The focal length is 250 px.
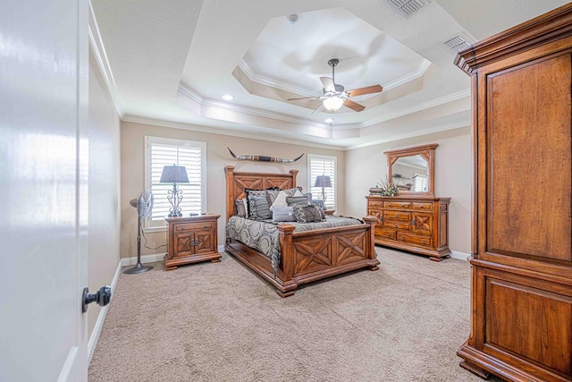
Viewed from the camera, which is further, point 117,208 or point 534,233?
point 117,208

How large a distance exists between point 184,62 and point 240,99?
1.72 metres

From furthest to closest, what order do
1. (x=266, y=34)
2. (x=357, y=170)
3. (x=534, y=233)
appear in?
(x=357, y=170)
(x=266, y=34)
(x=534, y=233)

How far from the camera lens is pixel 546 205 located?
146 centimetres

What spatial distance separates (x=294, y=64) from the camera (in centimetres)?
353

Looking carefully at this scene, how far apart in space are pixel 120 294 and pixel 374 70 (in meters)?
4.50

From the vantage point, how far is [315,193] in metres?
6.43

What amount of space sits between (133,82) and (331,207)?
508 cm

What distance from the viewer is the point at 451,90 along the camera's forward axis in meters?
3.84

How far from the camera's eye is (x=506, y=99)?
1.61 meters

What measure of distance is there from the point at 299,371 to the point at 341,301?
45.0 inches

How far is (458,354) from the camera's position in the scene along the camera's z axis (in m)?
1.79

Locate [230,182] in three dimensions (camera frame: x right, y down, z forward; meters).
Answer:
(-1.11, -0.18, 4.99)

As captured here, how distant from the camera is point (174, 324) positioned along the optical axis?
7.66ft

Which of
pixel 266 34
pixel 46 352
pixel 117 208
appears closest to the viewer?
pixel 46 352

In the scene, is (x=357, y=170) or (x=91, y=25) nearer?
(x=91, y=25)

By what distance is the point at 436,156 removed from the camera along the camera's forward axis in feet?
16.0

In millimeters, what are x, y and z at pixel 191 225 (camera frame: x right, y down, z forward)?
(-1538, 569, 4082)

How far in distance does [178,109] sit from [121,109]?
32.9 inches

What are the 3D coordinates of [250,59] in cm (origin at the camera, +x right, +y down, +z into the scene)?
(-48, -179, 342)

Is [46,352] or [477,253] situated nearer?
[46,352]

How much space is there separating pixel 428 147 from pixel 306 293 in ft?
12.7

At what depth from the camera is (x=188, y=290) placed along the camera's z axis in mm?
3092
